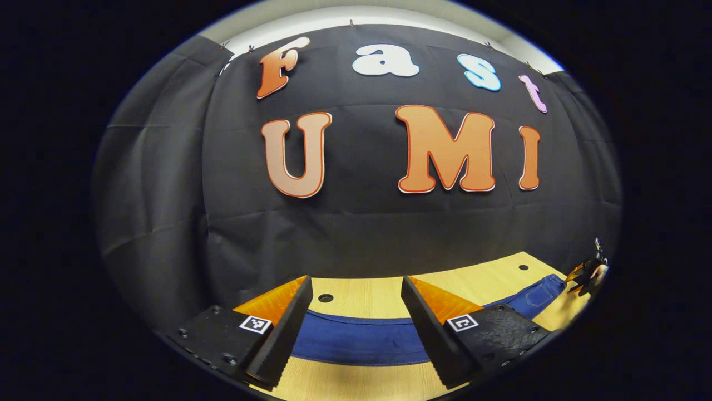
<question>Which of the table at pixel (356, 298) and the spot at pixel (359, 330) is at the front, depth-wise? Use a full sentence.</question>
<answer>Comparing how far the table at pixel (356, 298) and the spot at pixel (359, 330) are from the camera, the nearer is the spot at pixel (359, 330).</answer>
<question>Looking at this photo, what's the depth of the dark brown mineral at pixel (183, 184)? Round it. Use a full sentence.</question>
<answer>This photo doesn't show any dark brown mineral.</answer>
